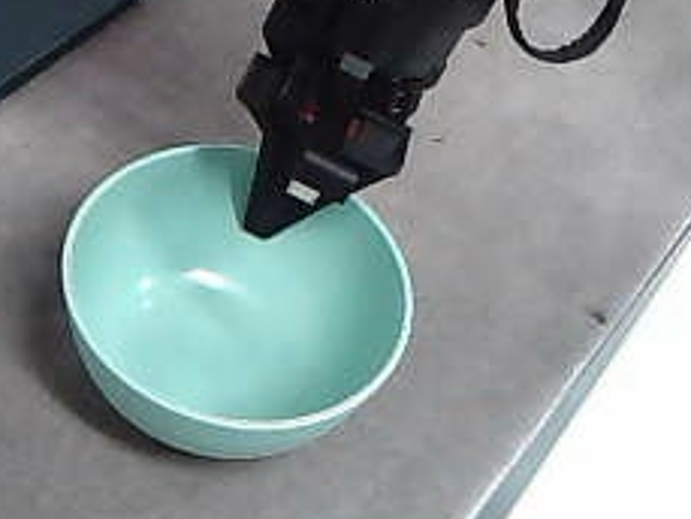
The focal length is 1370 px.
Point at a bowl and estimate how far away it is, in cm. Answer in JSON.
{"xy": [224, 339], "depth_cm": 51.4}
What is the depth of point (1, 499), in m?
0.453
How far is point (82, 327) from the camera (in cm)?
45.5
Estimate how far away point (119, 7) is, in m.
0.615
